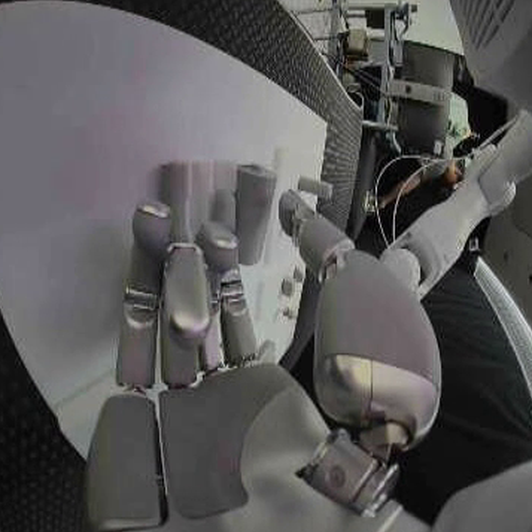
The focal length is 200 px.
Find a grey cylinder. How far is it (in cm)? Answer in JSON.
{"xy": [254, 185], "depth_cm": 13.9}
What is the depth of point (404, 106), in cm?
89.1
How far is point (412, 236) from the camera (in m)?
0.348
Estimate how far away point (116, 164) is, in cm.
8.6
